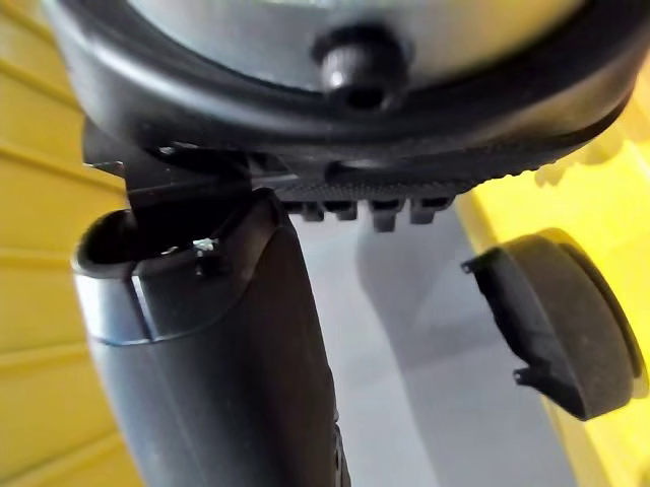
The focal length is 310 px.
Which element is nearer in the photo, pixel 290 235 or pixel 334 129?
pixel 334 129

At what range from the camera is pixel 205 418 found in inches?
2.37

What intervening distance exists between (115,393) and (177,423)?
0.014 metres

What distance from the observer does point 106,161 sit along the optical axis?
0.064 metres

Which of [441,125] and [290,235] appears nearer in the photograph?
[441,125]

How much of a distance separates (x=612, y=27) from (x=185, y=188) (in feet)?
0.268

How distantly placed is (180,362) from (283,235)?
0.035 meters

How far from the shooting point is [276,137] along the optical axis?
0.056 m

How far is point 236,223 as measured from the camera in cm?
6.3

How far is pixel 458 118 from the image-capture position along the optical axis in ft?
0.180

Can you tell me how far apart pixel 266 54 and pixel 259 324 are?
0.049 meters

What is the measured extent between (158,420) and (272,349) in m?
0.025

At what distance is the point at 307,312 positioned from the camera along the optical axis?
0.277 ft

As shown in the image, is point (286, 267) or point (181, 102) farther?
point (286, 267)

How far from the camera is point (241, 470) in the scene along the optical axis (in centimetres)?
6.2

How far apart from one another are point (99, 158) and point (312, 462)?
84 millimetres

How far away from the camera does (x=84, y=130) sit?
64 mm

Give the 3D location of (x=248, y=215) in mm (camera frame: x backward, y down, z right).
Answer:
(-67, -7, -18)

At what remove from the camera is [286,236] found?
0.078 metres

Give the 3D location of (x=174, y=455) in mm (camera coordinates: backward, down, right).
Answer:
(-60, 41, -31)

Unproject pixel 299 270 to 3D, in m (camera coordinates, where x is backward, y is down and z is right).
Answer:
(-0.083, 0.006, -0.009)
